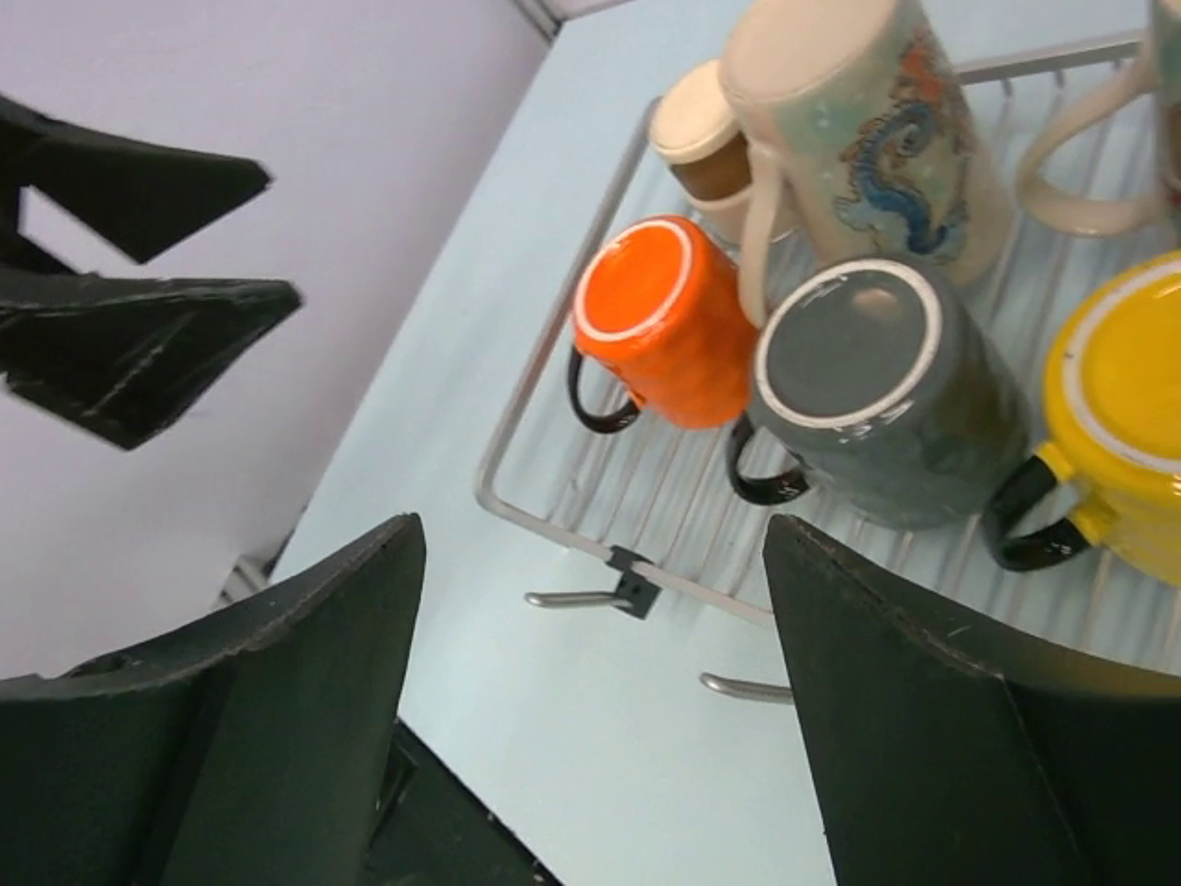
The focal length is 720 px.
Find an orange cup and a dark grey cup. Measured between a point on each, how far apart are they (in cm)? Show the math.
Orange cup: pixel (661, 322), depth ~ 33.6 cm
Dark grey cup: pixel (899, 414), depth ~ 24.3 cm
Offset across the image ~ 8.6 cm
Depth offset = 33.6 - 24.3 = 9.3 cm
Total distance = sqrt(offset across the image**2 + depth offset**2) = sqrt(8.6**2 + 9.3**2) = 12.7 cm
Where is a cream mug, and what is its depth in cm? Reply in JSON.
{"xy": [842, 91], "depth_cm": 25.8}
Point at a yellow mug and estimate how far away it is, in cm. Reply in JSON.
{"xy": [1113, 368], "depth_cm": 20.5}
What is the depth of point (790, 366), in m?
0.277
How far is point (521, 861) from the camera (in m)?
0.412
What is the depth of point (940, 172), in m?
0.296
